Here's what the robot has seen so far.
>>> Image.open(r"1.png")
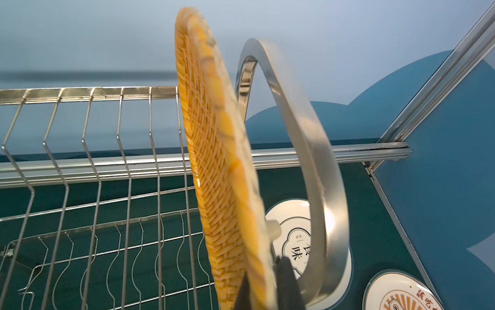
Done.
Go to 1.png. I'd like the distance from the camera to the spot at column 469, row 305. About 17.0 inches.
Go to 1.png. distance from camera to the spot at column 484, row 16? About 14.6 inches.
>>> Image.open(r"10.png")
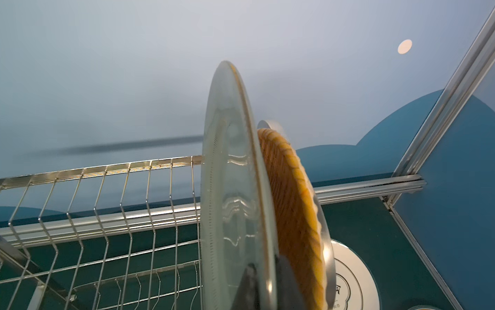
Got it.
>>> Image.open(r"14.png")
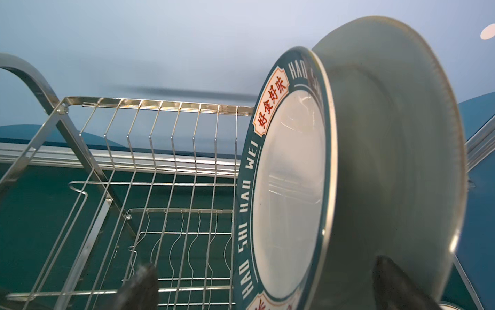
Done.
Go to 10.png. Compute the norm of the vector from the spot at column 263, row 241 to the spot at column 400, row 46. About 18.2 inches.
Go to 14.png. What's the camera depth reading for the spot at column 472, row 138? About 20.8 inches.
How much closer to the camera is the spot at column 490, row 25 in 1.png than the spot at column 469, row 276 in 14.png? 5.9 inches.
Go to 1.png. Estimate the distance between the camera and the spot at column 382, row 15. About 13.7 inches.
